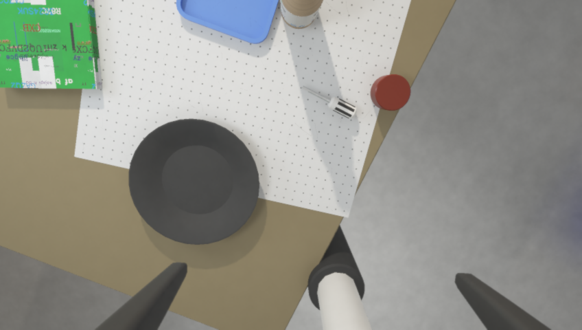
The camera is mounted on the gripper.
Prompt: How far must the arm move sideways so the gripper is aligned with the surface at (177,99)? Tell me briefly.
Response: Maybe 17.9cm to the left.

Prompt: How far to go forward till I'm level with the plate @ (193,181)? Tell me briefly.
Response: 40.5cm more.

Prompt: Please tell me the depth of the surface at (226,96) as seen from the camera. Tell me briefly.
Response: 50.4cm from the camera.

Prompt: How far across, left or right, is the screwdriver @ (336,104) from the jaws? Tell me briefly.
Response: Estimate: 5.0cm to the right.

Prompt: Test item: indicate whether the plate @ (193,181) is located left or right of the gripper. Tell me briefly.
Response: Left!

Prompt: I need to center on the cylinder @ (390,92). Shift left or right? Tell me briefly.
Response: Right!

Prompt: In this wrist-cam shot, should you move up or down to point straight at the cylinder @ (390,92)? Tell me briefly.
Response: Looks like up.

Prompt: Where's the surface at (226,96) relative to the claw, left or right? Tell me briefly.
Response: Left.

